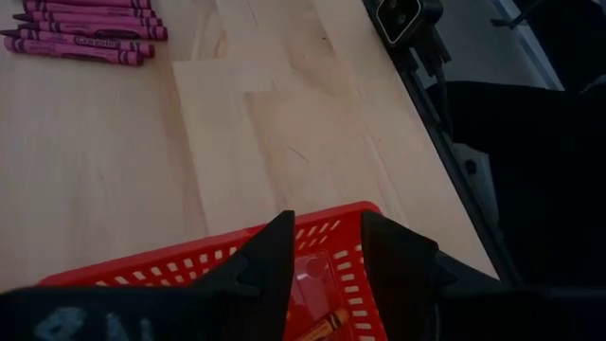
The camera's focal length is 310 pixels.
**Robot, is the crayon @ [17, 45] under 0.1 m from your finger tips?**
no

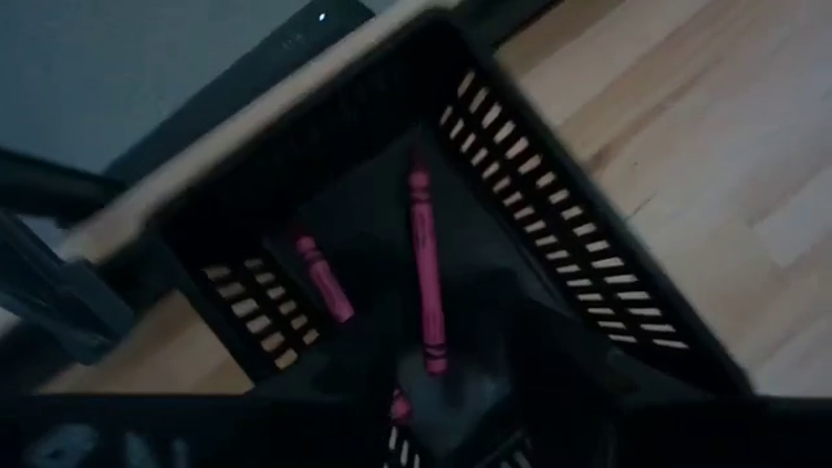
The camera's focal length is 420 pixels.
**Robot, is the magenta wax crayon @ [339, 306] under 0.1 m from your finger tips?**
yes

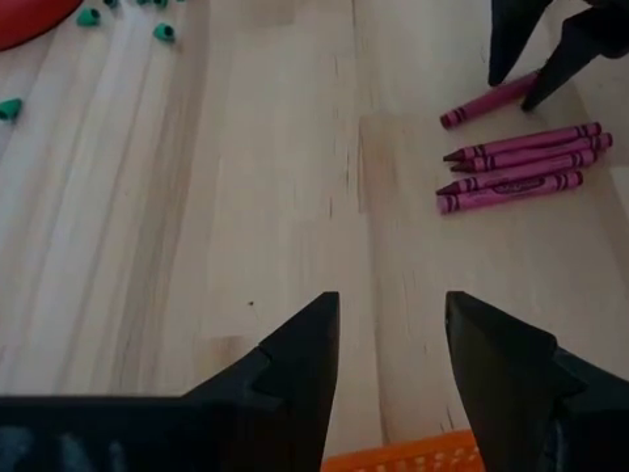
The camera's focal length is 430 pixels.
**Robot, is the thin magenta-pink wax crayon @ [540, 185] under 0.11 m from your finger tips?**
no

